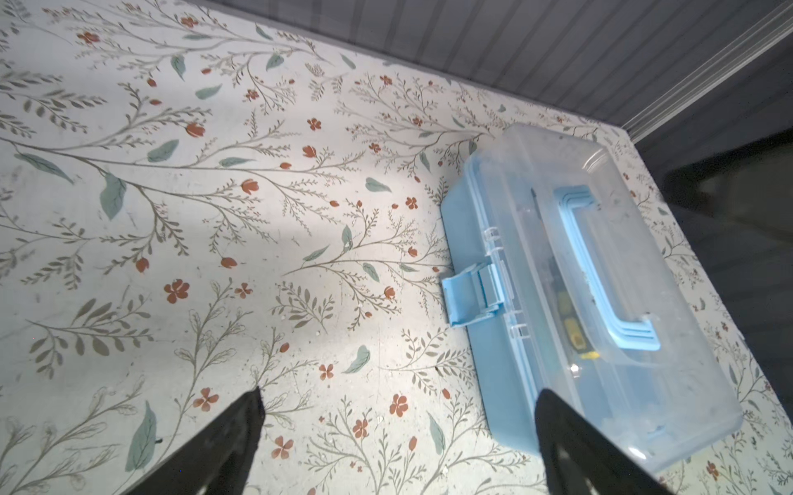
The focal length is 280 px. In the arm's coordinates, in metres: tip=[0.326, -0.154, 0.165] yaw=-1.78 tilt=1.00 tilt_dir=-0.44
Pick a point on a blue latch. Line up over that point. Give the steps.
Blue latch: pixel (468, 295)
Where the gripper would land: (328, 408)
Gap right in the picture ≈ 0.119 m
Gap up in the picture ≈ 0.090 m
Picture right, in the arm's axes = (cos(yaw), sin(yaw)) = (cos(-1.78), sin(-1.78)) = (-0.208, -0.978)
Picture up, in the arm's axes = (-sin(yaw), cos(yaw)) = (0.978, -0.208)
Move = gap right × picture right + gap up × picture up = 0.119 × (-0.208, -0.978) + 0.090 × (0.978, -0.208) = (0.063, -0.135) m
Goal = tip + move = (0.326, -0.154) + (0.063, -0.135) = (0.389, -0.289) m
Length of the move = √(0.063² + (-0.135)²) = 0.149 m
Already lined up (within 0.02 m)? 0.149 ≥ 0.02, so no
